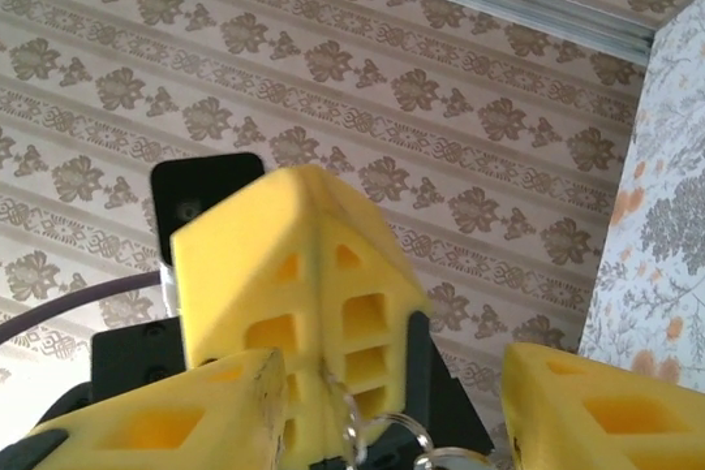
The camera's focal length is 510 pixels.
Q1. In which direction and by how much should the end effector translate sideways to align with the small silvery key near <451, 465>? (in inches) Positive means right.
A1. +0.6

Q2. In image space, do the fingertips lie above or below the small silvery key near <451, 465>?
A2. above

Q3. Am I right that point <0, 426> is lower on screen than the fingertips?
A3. yes

